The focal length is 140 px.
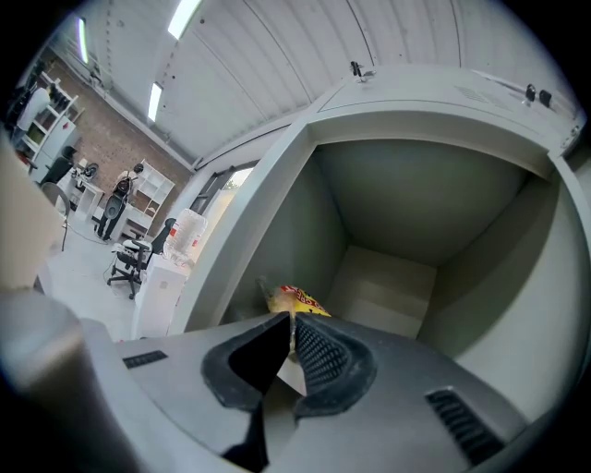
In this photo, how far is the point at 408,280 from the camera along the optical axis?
325 mm

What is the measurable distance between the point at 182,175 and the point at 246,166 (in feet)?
7.403

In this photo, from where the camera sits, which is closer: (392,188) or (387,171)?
(387,171)

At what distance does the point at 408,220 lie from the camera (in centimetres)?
19.9

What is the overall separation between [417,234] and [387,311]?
0.774ft

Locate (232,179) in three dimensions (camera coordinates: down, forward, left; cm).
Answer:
(-108.9, 229.8, 116.2)

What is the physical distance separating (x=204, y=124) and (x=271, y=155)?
310.7 cm

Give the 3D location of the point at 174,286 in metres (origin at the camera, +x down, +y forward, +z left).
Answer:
(0.373, 0.856, 0.956)

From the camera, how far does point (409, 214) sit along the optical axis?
0.187m

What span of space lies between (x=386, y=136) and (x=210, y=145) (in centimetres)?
358.5

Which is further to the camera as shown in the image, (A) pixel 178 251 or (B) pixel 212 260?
(A) pixel 178 251

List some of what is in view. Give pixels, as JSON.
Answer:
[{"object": "yellow snack packet", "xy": [297, 301]}]

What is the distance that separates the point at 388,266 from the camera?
37.0 cm

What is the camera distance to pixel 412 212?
0.179 meters

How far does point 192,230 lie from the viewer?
3.172ft

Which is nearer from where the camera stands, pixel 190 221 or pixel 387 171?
pixel 387 171

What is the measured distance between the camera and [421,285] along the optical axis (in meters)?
0.301

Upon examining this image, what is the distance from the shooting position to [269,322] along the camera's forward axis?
85 mm
